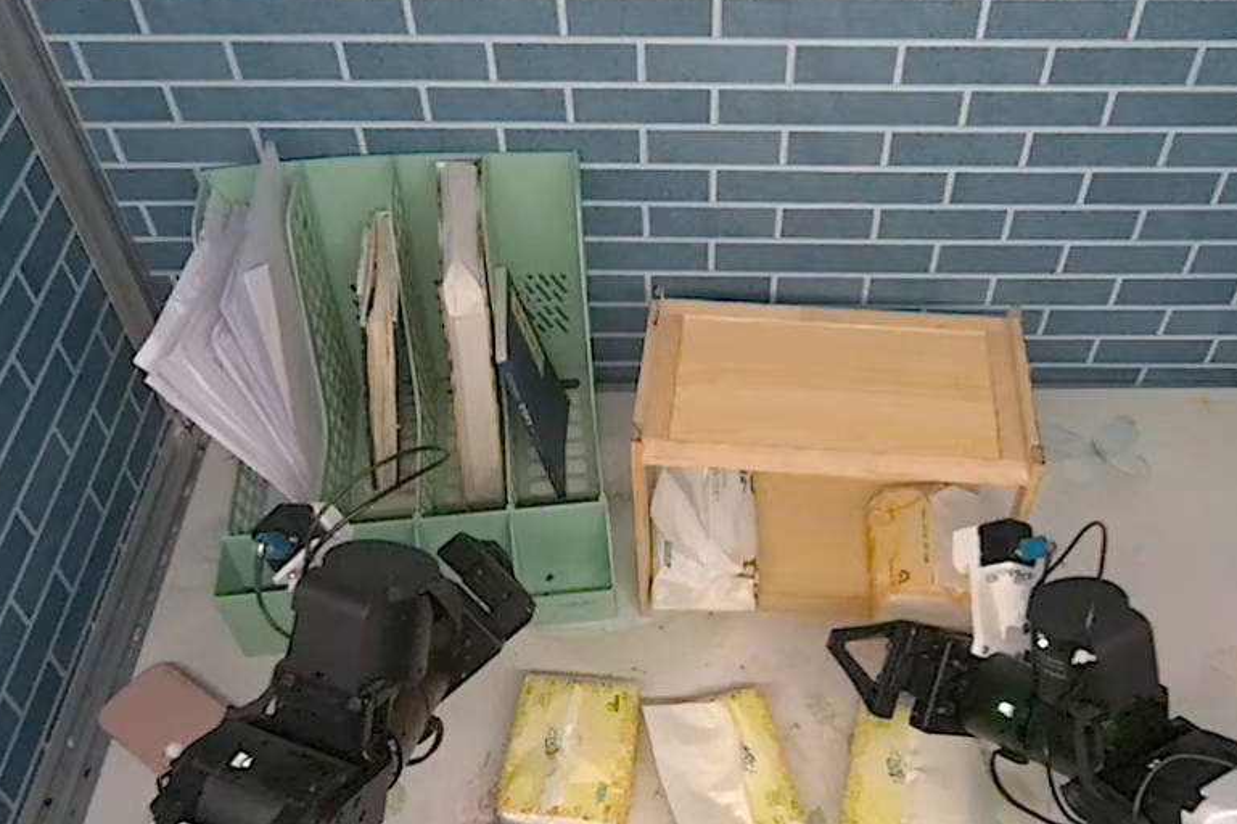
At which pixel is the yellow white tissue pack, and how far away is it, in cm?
(727, 779), 91.0 cm
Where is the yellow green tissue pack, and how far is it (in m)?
(567, 758), 0.919 m
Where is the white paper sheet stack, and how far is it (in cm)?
(240, 341), 90.3 cm
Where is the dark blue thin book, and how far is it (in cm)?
(539, 403), 104.4 cm
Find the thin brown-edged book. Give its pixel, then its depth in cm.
(382, 263), 103.1 cm
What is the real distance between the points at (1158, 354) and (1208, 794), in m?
0.725
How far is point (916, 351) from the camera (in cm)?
97.6
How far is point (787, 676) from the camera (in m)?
1.021
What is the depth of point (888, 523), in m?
1.050
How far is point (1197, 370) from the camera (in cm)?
127.9
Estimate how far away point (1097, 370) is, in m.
1.269
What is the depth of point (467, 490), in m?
1.104
